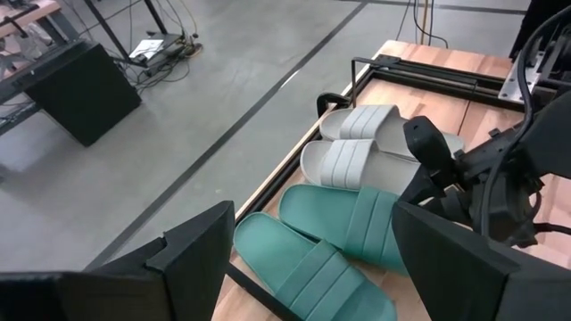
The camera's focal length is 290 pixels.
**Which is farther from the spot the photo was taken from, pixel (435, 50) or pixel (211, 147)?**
pixel (211, 147)

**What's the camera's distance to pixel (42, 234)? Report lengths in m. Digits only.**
1.87

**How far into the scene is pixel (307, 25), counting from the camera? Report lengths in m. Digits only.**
2.91

